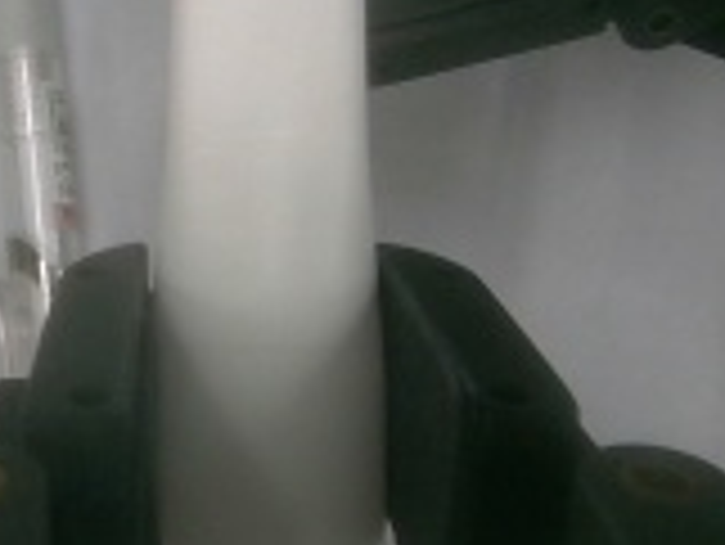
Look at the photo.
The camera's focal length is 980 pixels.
### Tell me the distance from the viewpoint to the spot at pixel [186, 286].
8 cm.

### How far back from the lens is the spot at pixel [308, 263]?
8 cm.

### What's the z-distance of the white tube at [263, 200] from the camera?
8 cm.

### is the spot at pixel [362, 394] further away than 20 cm from cam
No.

### Judging by depth only, is the spot at pixel [560, 290] nearer to the viewer than the spot at pixel [335, 204]?
No.

### Check whether the distance from the camera to the spot at pixel [677, 222] exceeds 11 cm.
Yes.

### Please determine how far apart the spot at pixel [362, 394] and the white tube at [263, 200] are.
2 cm.

